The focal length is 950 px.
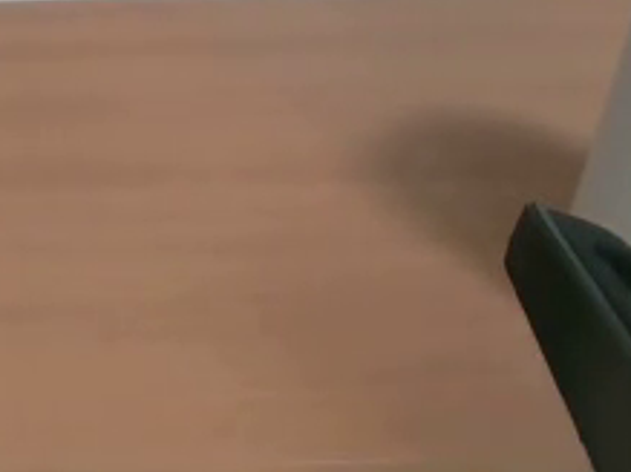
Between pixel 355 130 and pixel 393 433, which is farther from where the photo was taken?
pixel 355 130

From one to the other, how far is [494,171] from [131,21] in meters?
0.360

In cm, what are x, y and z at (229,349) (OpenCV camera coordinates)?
(-4.4, 5.6, 46.4)

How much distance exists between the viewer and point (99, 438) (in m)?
0.402

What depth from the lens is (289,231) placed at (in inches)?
22.02

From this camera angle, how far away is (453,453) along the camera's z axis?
1.391ft

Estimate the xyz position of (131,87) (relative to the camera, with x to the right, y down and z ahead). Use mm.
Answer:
(-141, -113, 710)

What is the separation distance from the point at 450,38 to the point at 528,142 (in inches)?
7.39

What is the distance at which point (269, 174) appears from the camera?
24.18 inches

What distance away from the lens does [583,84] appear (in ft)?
2.570

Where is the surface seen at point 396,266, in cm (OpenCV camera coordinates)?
(4.1, 1.7, 54.1)

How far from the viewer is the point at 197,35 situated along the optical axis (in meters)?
0.810

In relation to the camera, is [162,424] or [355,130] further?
[355,130]

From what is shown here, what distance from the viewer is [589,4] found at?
3.093 ft

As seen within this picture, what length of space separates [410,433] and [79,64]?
44.6 cm

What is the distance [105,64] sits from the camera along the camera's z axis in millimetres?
744

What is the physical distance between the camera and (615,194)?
453 millimetres

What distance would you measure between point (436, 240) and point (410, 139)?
0.129 meters

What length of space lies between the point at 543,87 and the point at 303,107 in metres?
0.190

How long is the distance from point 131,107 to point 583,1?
47.2 cm
